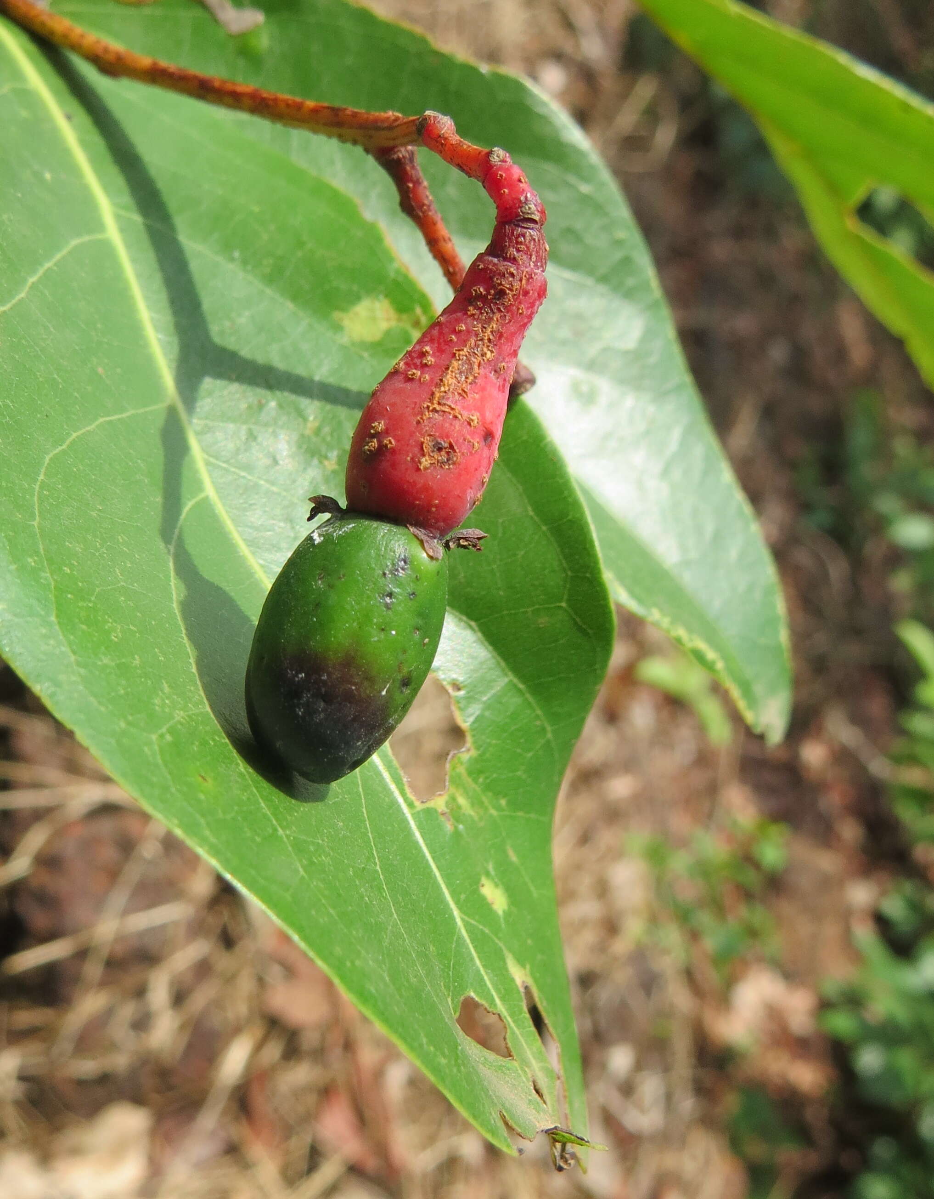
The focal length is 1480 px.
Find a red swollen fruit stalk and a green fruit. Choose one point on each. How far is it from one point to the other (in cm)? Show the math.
Red swollen fruit stalk: at (454, 365), depth ≈ 7.8 cm
Green fruit: at (343, 645), depth ≈ 7.5 cm
Offset in the image plane ≈ 1.6 cm
Depth offset = 7.8 - 7.5 = 0.3 cm
Distance = √(offset in the image plane² + depth offset²) = √(1.6² + 0.3²) = 1.6 cm
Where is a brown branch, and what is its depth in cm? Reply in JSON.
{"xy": [422, 209], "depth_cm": 9.0}
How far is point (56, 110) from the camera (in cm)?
10.2
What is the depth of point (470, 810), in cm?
9.1
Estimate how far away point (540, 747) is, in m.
0.096
